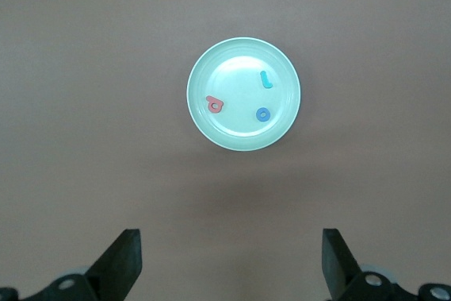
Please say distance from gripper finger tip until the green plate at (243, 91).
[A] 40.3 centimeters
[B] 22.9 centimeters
A
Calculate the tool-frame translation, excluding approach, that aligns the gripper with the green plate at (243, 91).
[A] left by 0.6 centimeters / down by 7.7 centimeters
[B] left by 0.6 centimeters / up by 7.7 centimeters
B
